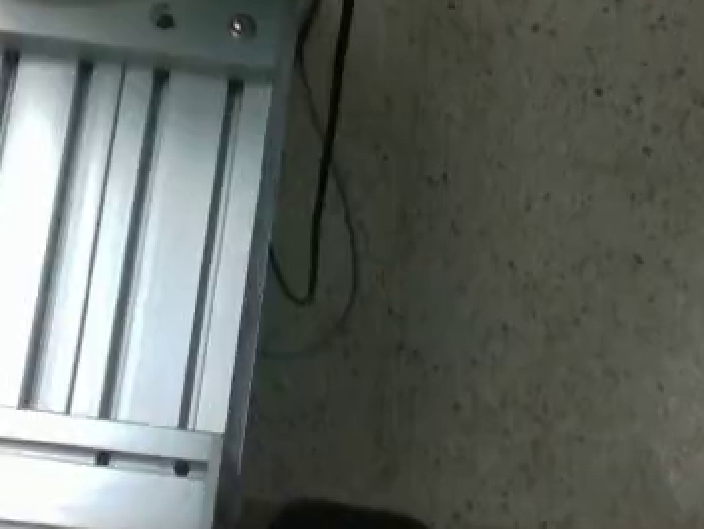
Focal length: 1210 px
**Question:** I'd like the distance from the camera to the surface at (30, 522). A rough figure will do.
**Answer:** About 44cm.

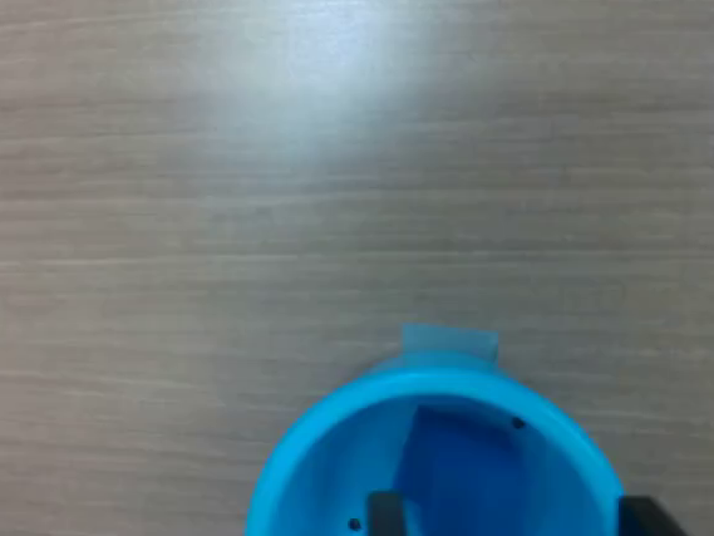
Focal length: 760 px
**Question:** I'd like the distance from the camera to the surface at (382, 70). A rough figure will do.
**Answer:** About 26cm.

